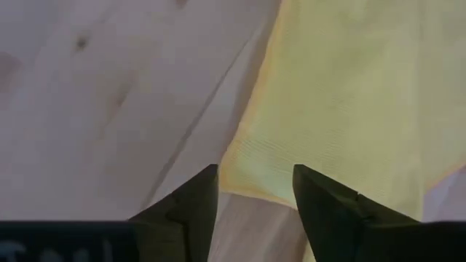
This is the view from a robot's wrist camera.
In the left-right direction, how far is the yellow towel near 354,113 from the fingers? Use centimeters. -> Something like 8.1 cm right.
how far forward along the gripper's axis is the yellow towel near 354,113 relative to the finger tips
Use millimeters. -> Around 76 mm to go.
